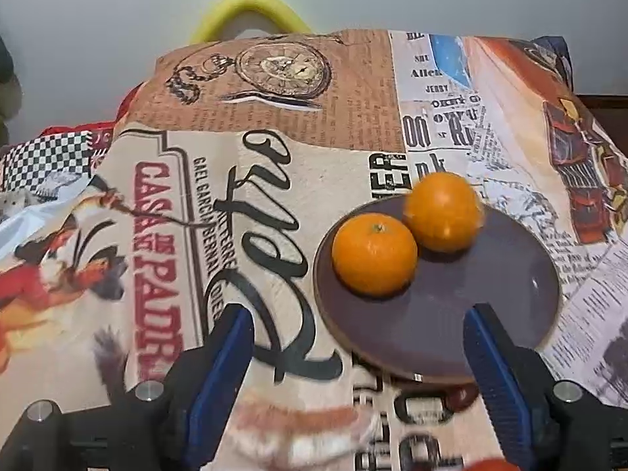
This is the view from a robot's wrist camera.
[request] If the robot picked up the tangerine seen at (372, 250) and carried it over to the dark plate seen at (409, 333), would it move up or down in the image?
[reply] down
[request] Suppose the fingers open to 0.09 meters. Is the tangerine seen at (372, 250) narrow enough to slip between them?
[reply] yes
